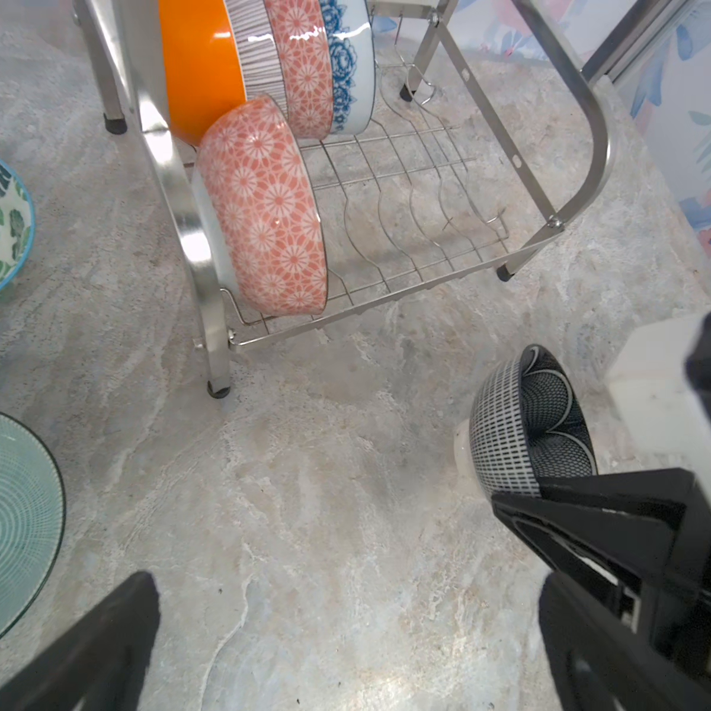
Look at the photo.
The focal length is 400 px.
more distant: the pink floral bowl near (249,161) or the rack leg near (427,40): The rack leg.
